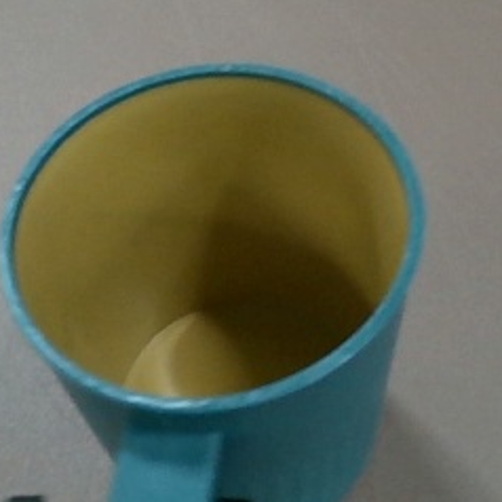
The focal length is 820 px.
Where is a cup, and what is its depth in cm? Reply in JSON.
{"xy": [216, 230], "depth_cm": 22.2}
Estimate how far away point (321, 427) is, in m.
0.16
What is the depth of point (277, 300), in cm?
24.5
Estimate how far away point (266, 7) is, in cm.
34.1
